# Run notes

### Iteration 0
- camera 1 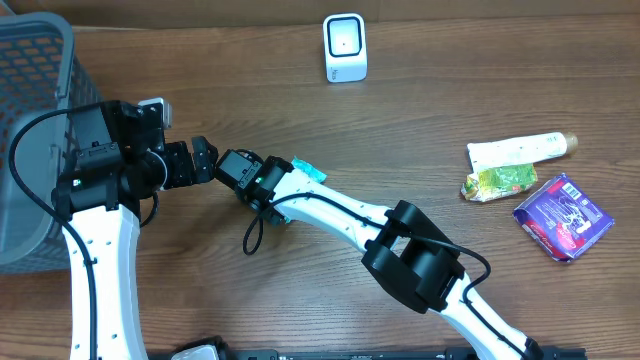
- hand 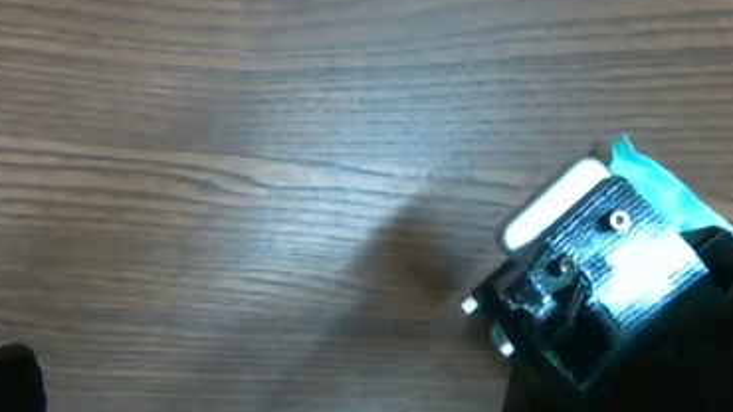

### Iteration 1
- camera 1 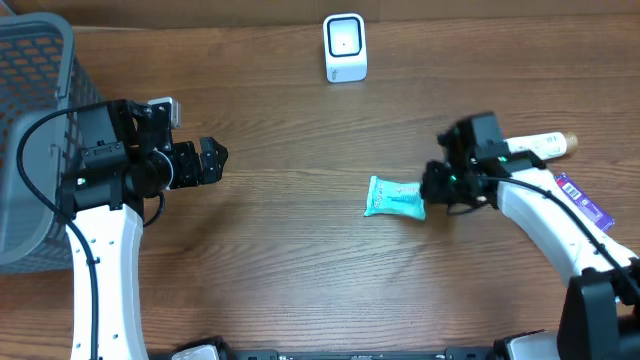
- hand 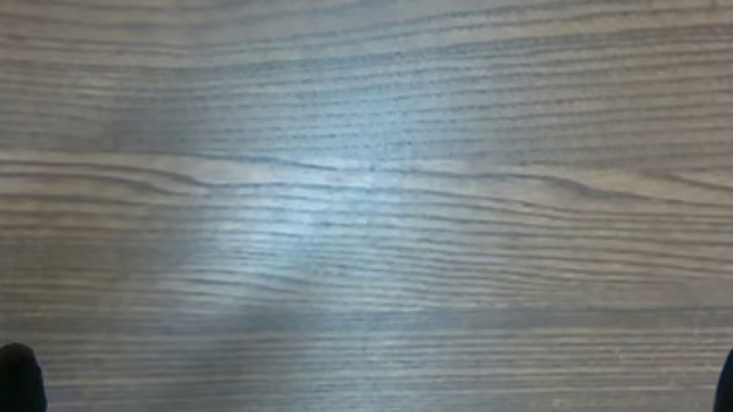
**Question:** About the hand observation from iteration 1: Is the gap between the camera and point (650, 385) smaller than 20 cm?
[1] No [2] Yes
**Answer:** 1

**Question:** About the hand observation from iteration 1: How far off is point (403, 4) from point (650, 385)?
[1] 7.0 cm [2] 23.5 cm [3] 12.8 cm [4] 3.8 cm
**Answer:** 2

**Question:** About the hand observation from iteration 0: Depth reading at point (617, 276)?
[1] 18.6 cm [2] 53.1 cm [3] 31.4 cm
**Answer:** 1

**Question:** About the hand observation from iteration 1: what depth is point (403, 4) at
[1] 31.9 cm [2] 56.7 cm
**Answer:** 1

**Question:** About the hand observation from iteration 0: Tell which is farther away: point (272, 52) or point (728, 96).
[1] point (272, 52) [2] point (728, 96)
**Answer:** 2

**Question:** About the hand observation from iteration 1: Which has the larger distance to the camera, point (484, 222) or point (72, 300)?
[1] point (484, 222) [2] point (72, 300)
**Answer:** 1

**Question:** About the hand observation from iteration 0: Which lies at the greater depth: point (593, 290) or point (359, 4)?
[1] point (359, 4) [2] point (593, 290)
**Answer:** 1

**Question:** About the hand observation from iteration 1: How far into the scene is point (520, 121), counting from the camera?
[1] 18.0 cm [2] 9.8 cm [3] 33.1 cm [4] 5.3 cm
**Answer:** 3

